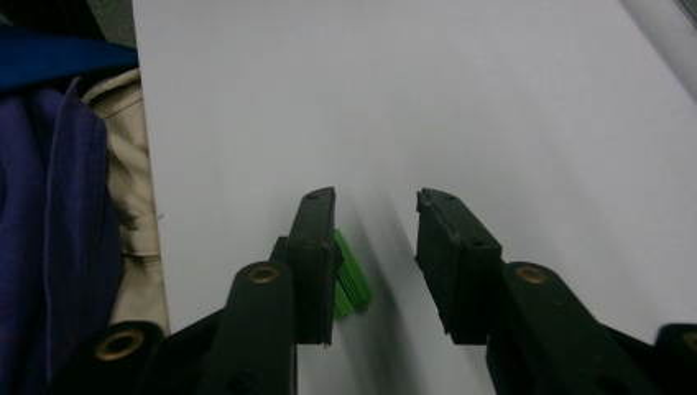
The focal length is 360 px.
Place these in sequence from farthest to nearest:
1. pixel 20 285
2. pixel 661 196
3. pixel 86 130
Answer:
pixel 86 130, pixel 20 285, pixel 661 196

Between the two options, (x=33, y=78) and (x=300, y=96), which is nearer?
(x=300, y=96)

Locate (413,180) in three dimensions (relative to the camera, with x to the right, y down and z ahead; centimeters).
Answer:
(2.3, -0.6, 12.6)

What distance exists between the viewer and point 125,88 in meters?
0.229

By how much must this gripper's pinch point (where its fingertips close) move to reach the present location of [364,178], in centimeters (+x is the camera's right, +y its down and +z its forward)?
(-0.3, -1.3, 1.4)

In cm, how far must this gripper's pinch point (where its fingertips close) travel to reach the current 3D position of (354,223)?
1.2

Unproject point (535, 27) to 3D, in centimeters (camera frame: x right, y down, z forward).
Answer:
(7.8, -7.0, 14.7)

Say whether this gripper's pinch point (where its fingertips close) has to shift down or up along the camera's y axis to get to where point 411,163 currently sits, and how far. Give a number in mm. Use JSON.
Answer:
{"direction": "up", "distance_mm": 18}

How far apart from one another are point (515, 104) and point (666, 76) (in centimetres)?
6.1

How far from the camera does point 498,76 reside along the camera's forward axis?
0.140 m

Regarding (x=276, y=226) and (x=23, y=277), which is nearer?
(x=276, y=226)

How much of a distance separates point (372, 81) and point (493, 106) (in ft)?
0.156

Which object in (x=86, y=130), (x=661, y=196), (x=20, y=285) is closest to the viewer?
(x=661, y=196)

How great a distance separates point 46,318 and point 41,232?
1.43 inches

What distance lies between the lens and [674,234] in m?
0.117

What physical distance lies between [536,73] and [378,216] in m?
0.086

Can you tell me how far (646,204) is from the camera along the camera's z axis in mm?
120

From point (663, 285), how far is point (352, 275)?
98mm

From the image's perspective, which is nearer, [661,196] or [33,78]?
[661,196]

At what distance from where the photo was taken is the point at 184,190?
0.418 feet

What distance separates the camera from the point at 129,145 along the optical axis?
0.201 meters

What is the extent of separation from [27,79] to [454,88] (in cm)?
22.7

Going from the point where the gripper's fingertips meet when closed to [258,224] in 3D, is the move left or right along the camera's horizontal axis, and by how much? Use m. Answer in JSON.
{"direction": "left", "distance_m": 0.039}

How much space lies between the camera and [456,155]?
0.423 feet

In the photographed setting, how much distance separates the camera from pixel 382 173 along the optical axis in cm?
12.7

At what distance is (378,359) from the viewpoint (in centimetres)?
10.7

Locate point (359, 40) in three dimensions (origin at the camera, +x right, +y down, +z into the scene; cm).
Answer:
(0.5, -6.5, 14.8)
